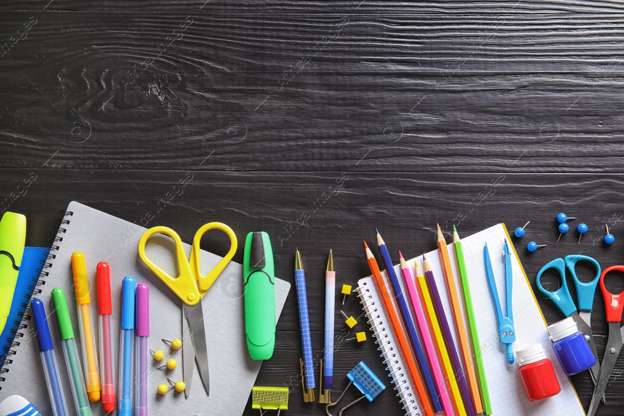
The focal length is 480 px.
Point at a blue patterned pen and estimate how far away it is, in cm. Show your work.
Location: (304, 330)
Edges: (297, 249), (309, 400)
Size in the image = √((309 - 297)² + (400 - 249)²) = 151 px
Actual size ≈ 13.7 cm
Depth = focal length × actual size / size in the image = 480 × 13.7 / 151 = 43.5 cm
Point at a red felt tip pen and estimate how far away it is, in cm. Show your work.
Location: (106, 336)
Edges: (102, 261), (109, 412)
Size in the image = √((109 - 102)² + (412 - 261)²) = 151 px
Actual size ≈ 13.4 cm
Depth = focal length × actual size / size in the image = 480 × 13.4 / 151 = 42.6 cm
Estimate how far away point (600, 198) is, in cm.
45.2
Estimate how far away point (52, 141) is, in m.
0.460
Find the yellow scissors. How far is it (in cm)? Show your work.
Location: (191, 292)
Edges: (197, 230), (207, 395)
Size in the image = √((207 - 197)² + (395 - 230)²) = 165 px
Actual size ≈ 14.9 cm
Depth = focal length × actual size / size in the image = 480 × 14.9 / 165 = 43.3 cm
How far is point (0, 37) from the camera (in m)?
0.465
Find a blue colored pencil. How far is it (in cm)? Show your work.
Location: (410, 325)
Edges: (375, 227), (440, 410)
Size in the image = √((440 - 375)² + (410 - 227)²) = 194 px
Actual size ≈ 17.6 cm
Depth = focal length × actual size / size in the image = 480 × 17.6 / 194 = 43.5 cm
